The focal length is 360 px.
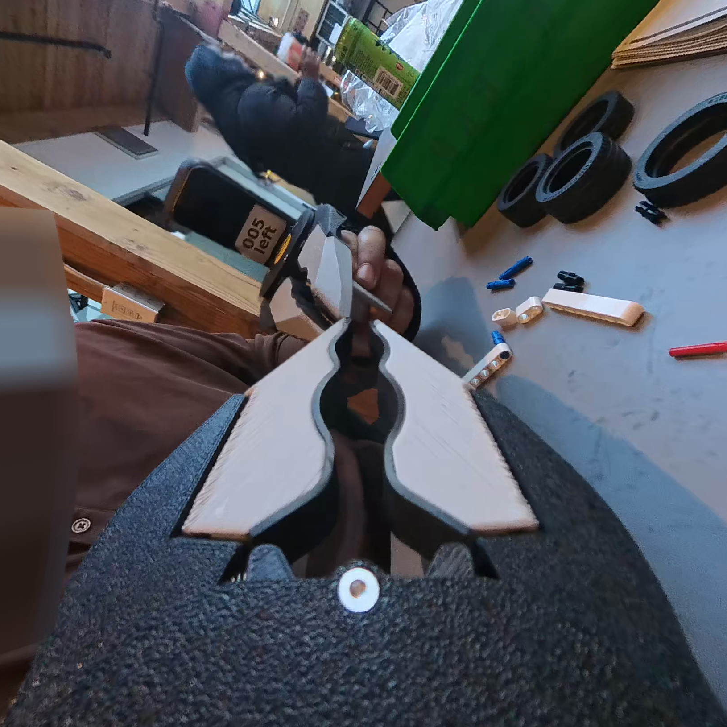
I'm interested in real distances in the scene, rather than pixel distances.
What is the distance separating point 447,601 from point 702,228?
17.4 cm

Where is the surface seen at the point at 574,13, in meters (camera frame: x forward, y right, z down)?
(0.239, 0.141, -0.234)

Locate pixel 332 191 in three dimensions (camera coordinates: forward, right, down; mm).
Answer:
(1085, -96, -523)

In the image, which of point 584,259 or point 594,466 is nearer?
point 594,466

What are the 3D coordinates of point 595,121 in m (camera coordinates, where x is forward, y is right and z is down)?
(0.232, 0.149, -0.157)

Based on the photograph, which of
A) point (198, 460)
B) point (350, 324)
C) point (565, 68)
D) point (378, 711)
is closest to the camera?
point (378, 711)

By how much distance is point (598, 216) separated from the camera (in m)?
0.196

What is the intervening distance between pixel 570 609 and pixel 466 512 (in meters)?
0.020

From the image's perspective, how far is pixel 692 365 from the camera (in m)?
0.122

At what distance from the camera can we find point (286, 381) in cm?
10.0

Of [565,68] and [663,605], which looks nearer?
[663,605]

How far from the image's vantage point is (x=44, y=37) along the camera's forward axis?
287.4 centimetres

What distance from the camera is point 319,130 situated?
101.3 cm

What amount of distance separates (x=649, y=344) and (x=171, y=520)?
16.5cm

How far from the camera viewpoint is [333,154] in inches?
40.76

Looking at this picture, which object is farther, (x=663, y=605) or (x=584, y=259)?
(x=584, y=259)

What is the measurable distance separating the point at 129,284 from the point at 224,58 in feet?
2.326

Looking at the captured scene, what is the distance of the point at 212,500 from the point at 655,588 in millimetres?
76

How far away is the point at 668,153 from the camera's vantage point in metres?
0.164

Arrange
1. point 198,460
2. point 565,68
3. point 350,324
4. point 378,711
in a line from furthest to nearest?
point 565,68, point 350,324, point 198,460, point 378,711

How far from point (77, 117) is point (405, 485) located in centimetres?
505.5

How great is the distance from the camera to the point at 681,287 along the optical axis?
0.137 metres

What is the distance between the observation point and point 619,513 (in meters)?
0.121
